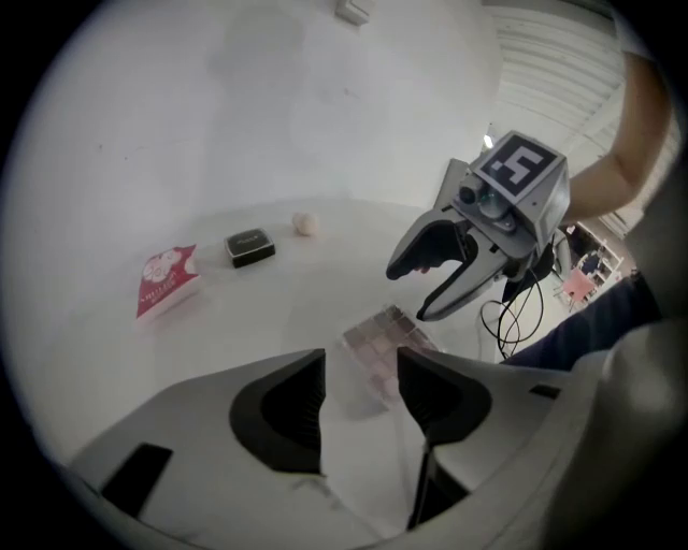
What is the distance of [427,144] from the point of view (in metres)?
0.525

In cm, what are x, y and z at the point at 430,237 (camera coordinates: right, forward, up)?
(9.8, 18.2, 4.1)

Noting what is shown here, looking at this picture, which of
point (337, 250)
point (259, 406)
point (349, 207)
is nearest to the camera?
point (259, 406)

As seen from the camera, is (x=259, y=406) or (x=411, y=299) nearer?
(x=259, y=406)

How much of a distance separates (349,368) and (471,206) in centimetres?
18.5

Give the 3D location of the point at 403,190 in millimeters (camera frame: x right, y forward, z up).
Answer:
(229, 628, 344)

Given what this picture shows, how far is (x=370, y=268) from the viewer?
24.1 cm

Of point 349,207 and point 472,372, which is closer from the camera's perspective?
point 472,372

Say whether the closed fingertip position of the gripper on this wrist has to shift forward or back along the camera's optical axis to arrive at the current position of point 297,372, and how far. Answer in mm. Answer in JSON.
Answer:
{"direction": "back", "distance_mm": 46}

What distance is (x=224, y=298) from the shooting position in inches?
6.17

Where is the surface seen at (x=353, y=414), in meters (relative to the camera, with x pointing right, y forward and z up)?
(0.003, 0.100, -0.110)

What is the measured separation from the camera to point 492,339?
6.52 inches

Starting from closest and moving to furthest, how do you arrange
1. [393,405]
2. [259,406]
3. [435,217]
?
[259,406]
[393,405]
[435,217]

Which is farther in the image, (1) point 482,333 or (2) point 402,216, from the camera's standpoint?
(2) point 402,216

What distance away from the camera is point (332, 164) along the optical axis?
1.404 feet

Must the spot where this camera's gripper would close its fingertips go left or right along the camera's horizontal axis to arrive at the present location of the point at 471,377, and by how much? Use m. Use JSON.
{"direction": "right", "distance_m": 0.040}

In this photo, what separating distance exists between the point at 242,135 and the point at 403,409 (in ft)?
1.634

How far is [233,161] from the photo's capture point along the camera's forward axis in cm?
26.3

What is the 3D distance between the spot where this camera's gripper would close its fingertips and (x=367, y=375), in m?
0.041

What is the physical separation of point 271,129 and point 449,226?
1.331 ft

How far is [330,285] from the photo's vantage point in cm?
20.2

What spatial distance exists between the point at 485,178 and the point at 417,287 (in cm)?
15.9

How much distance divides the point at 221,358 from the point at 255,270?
119 mm

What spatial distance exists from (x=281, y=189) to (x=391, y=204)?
375mm

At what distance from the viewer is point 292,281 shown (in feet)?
0.642

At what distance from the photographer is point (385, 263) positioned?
0.255m

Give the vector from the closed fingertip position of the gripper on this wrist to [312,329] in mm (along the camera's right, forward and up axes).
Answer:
(-45, 42, -4)
